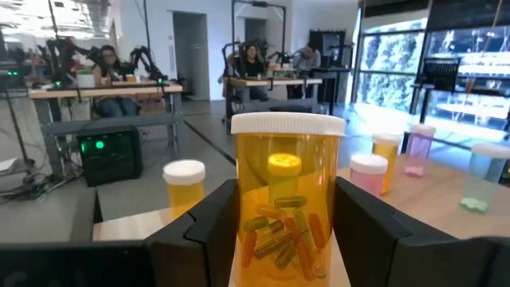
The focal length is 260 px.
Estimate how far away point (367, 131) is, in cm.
378.0
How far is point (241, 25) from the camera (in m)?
4.56
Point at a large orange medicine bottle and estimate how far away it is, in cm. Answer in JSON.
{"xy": [284, 191], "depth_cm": 8.8}
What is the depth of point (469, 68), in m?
3.57
